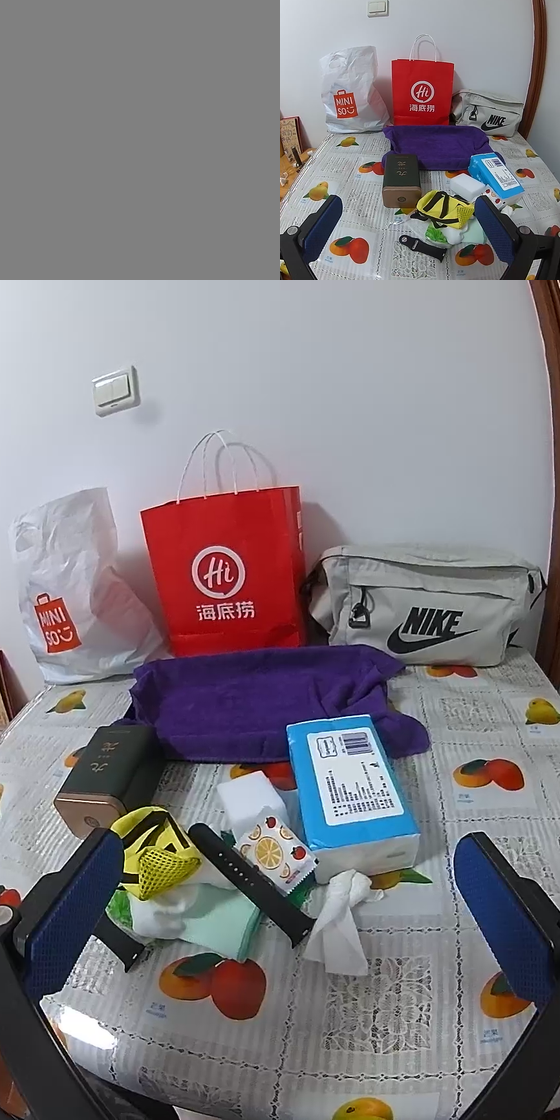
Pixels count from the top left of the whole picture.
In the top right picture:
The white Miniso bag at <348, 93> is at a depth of 0.477 metres.
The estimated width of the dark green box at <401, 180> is 0.078 metres.
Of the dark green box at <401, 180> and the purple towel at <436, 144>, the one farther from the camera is the purple towel.
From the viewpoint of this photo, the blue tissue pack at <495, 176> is 0.343 metres away.
